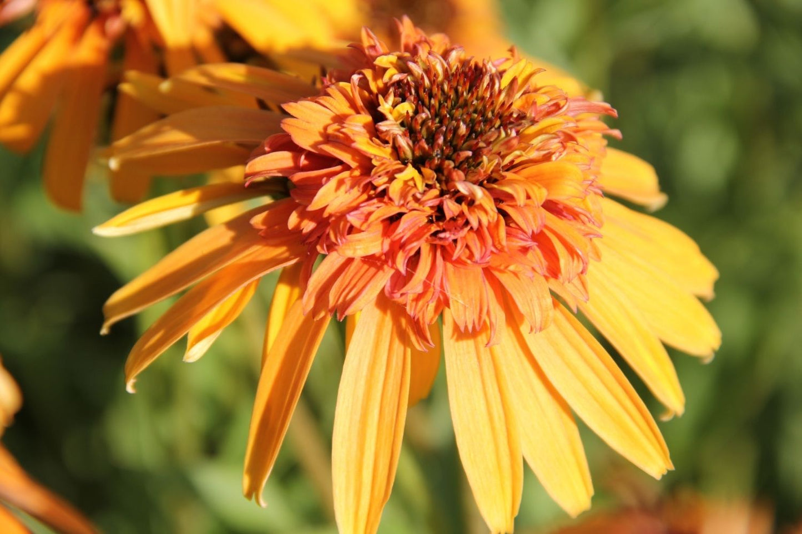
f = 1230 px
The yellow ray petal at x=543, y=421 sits 16 cm from the camera.
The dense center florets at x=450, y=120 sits 16 cm from the camera.
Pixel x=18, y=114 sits 20 cm from the camera.
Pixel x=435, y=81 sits 17 cm from the camera.
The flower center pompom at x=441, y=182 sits 16 cm from the camera.
